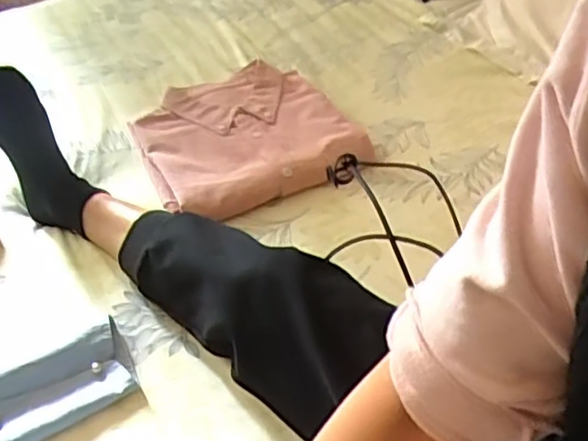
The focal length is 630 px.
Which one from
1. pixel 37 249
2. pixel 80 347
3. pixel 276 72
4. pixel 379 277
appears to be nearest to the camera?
pixel 80 347

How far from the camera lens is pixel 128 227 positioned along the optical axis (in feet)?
2.520

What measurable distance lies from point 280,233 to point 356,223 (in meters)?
0.097

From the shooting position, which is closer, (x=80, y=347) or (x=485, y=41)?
(x=80, y=347)

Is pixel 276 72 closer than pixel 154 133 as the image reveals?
No

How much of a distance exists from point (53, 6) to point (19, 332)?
877mm

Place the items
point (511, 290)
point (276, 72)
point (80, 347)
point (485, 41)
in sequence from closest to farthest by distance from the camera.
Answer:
point (511, 290) → point (80, 347) → point (276, 72) → point (485, 41)

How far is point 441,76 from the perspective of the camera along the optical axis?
1.073 meters

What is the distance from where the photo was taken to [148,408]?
0.623 meters

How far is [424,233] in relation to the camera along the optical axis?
2.577 feet

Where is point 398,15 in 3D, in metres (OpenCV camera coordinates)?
(0.209, -0.409, 1.262)

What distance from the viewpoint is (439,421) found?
32.8 centimetres

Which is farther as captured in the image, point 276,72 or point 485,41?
point 485,41

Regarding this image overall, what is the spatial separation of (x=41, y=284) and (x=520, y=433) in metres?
0.624

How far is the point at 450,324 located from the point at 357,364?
0.688 feet

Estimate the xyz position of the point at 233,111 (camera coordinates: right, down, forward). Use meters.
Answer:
(-0.090, -0.163, 0.946)

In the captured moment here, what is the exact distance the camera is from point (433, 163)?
87.8cm

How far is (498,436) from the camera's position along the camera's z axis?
318mm

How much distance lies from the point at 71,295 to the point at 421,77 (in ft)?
2.179

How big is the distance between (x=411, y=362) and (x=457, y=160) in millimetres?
599

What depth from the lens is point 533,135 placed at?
276 mm

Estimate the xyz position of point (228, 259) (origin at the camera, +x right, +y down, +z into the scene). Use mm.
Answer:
(-63, 37, 603)

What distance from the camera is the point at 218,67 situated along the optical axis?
3.686 ft
